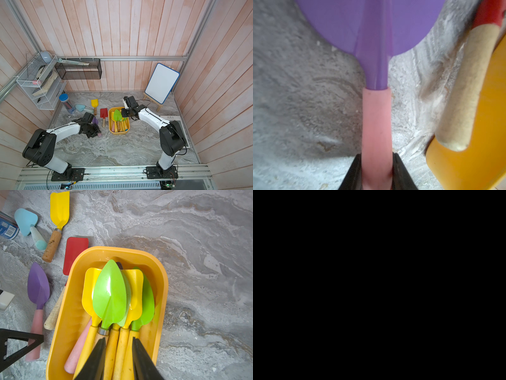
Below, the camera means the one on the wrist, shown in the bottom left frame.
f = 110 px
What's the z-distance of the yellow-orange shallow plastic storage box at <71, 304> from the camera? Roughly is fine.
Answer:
Roughly 0.19 m from the viewpoint.
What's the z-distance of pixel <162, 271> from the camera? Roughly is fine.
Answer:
Roughly 0.15 m from the viewpoint.
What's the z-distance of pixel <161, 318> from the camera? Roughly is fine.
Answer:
Roughly 0.14 m from the viewpoint.
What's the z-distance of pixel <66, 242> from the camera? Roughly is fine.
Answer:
Roughly 0.28 m from the viewpoint.
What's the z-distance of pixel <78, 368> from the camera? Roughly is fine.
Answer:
Roughly 0.17 m from the viewpoint.
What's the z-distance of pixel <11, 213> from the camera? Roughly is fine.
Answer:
Roughly 0.35 m from the viewpoint.
